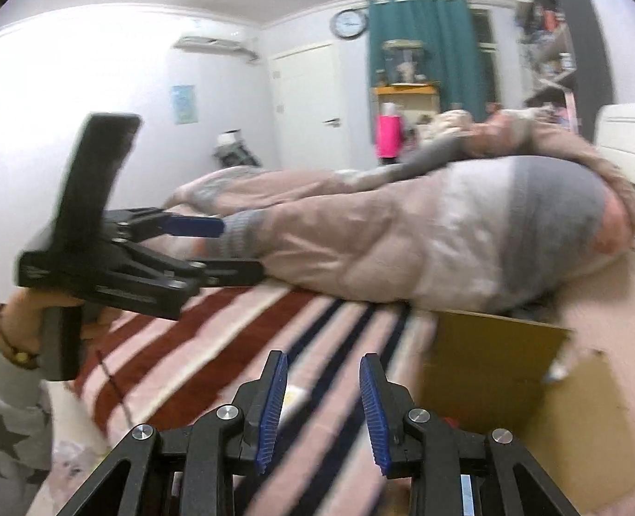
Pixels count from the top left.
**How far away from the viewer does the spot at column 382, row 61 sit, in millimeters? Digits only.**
2366

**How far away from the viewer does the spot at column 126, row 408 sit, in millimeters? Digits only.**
324

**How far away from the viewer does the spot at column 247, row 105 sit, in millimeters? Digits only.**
2914

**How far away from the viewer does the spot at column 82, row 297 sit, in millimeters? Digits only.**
113

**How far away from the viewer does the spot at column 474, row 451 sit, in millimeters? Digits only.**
57

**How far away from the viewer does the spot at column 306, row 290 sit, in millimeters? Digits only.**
617

